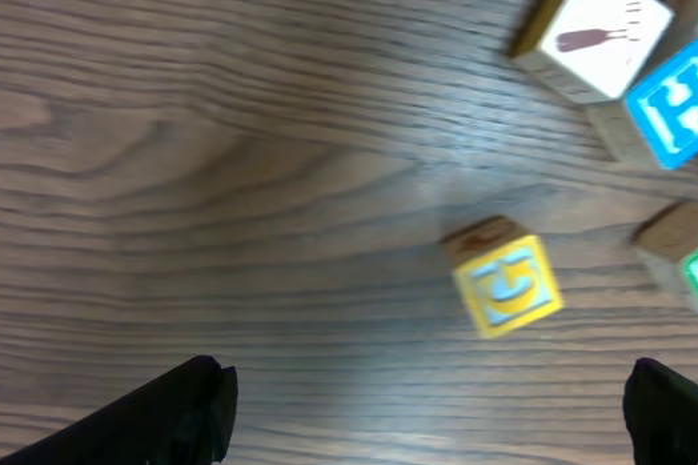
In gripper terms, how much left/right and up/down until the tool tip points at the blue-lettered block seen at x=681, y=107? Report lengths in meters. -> right by 0.085, up by 0.047
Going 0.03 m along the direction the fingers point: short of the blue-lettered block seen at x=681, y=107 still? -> Yes
